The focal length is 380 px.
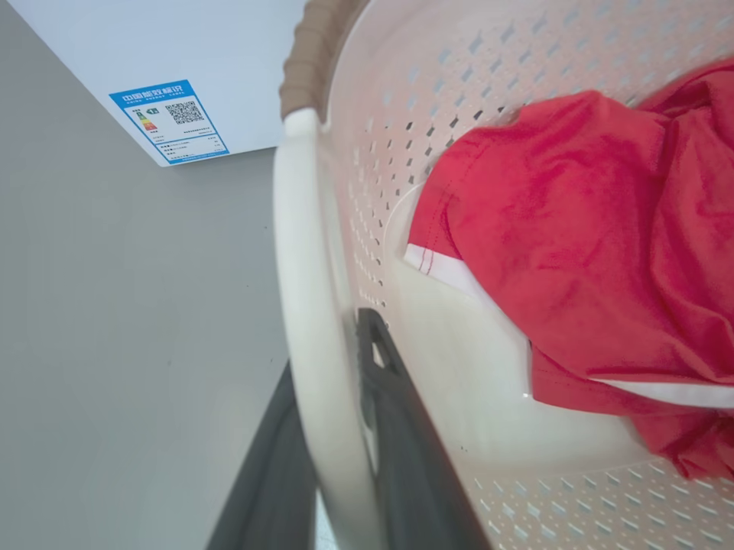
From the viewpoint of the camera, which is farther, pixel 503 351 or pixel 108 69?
pixel 108 69

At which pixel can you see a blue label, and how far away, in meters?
(169, 121), 0.338 meters

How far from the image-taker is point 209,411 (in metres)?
0.36

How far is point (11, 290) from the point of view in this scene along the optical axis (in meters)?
0.39

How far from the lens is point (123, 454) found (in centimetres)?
35.4

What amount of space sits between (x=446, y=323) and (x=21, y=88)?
1.995 feet

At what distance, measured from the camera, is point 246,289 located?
388 millimetres

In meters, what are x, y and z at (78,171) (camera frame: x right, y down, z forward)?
(-0.342, -0.123, 0.417)

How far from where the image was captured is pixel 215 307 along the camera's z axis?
384mm

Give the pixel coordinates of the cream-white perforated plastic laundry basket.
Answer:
[414, 114]

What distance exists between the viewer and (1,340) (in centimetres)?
37.8

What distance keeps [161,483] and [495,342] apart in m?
0.34

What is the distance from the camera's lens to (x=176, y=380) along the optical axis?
0.37m

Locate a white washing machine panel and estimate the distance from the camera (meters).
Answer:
[230,46], 0.264 meters

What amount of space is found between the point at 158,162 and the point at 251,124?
0.433 ft

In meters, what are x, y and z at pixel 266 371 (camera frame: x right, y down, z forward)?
(-0.100, 0.097, 0.371)

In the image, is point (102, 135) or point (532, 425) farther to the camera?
point (102, 135)

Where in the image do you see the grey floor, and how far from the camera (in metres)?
[55, 344], 0.377 metres

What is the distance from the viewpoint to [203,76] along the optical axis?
0.943 ft

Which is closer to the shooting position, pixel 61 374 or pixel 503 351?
pixel 503 351

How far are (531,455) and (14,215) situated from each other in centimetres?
56.6
